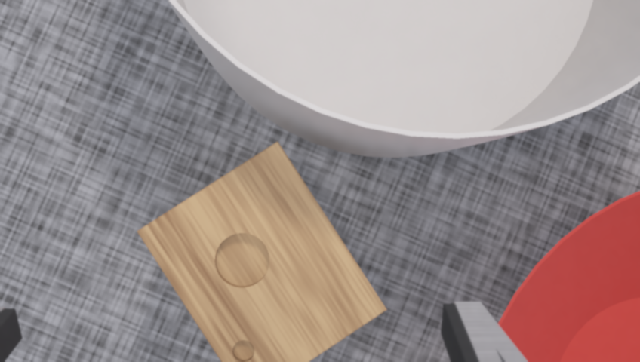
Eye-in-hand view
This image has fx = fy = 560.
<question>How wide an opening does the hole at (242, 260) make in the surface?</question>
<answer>roughly 2 centimetres</answer>
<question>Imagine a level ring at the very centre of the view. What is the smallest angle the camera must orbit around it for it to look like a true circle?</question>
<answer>roughly 3 degrees</answer>
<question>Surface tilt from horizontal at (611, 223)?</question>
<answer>roughly 45 degrees</answer>
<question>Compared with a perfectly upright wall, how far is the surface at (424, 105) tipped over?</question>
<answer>roughly 90 degrees</answer>
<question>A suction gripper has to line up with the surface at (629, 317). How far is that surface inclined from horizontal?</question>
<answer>roughly 0 degrees</answer>
